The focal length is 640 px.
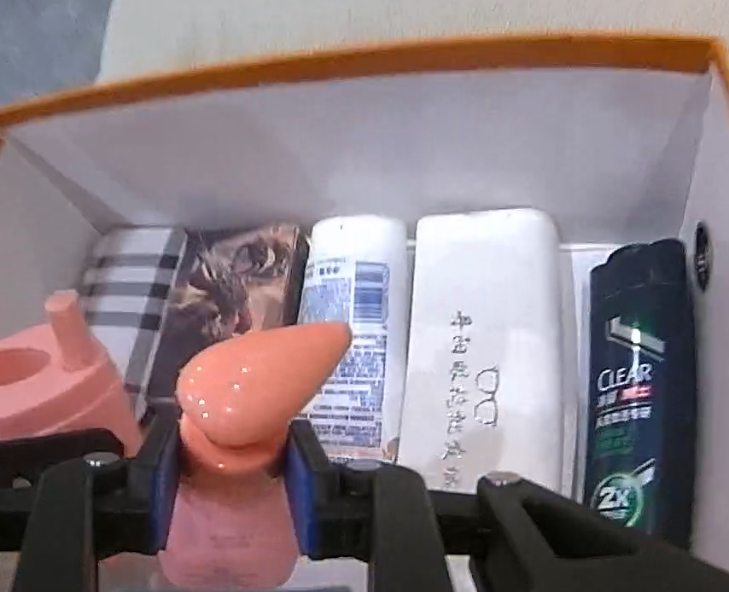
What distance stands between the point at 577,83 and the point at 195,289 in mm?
181

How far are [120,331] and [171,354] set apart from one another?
3.3 centimetres

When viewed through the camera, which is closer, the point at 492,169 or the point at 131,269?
the point at 492,169

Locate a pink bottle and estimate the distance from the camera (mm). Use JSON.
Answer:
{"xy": [236, 532], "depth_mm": 119}

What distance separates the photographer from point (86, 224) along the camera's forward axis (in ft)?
1.014

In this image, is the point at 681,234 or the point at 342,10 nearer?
the point at 681,234

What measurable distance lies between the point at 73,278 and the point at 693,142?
0.285 meters

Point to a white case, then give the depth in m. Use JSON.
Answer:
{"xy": [485, 340], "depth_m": 0.228}

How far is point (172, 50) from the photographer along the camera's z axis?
357 millimetres

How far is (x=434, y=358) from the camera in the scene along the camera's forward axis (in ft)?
0.753

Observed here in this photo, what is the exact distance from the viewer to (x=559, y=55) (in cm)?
17.5

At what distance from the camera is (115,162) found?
26.0 cm

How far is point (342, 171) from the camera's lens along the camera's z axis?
24.4 cm

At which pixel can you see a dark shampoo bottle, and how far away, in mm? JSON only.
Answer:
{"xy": [641, 383], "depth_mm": 202}

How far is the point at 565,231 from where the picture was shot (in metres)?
0.254

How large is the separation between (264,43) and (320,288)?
15.8cm

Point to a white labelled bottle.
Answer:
(356, 322)

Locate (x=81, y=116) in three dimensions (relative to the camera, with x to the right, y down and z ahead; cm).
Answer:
(-11.3, -7.4, 23.4)

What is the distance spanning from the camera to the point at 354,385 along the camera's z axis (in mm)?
246

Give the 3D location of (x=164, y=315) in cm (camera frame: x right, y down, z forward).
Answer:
(-9.0, 0.9, 27.8)

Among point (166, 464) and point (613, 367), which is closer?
point (166, 464)
